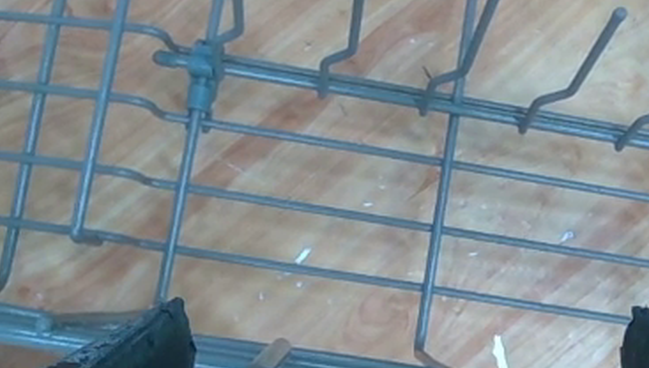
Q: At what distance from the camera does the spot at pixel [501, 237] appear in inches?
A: 13.8in
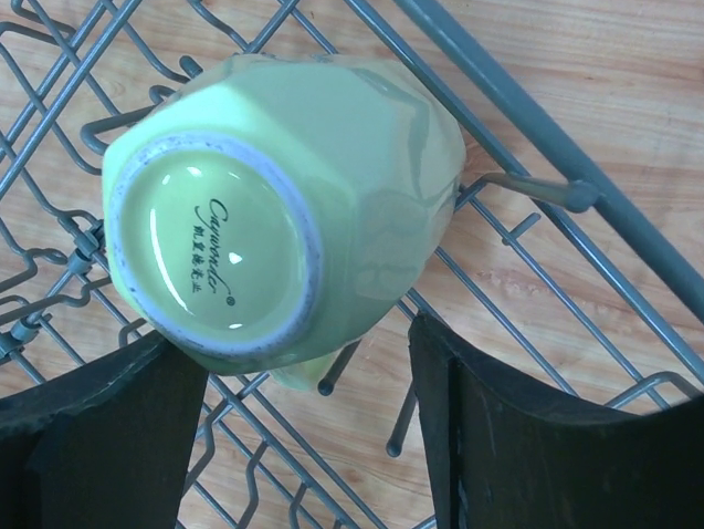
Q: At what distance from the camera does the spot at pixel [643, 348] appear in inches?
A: 9.5in
